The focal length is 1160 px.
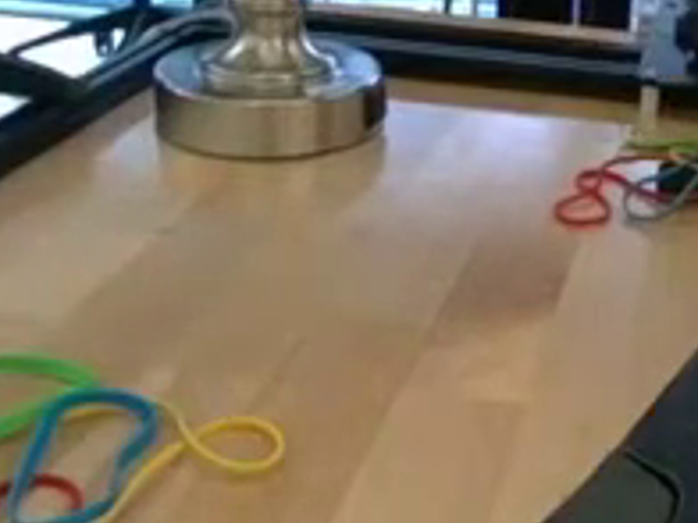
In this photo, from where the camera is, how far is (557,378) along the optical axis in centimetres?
44.4

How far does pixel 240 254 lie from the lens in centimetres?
54.7

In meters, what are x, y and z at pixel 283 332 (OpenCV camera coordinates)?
(-0.023, 0.028, 0.483)

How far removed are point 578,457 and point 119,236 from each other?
25.7cm

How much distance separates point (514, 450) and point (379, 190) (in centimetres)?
23.4

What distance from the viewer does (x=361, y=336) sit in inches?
18.81

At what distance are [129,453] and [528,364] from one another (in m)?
0.147

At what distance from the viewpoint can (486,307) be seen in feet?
1.625

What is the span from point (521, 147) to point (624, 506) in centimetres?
60.9

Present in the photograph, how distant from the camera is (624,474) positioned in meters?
0.071

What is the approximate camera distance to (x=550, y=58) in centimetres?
76.2

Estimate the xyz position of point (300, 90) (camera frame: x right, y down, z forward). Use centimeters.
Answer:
(-2.4, -9.5, 65.7)

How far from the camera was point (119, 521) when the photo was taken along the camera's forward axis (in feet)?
1.262

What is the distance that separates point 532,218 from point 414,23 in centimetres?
30.4

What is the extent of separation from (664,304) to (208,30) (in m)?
0.411

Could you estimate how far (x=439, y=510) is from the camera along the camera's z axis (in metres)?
0.379

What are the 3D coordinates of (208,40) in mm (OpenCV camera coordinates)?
(-88, -146, 791)

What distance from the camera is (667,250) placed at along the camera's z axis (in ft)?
1.772
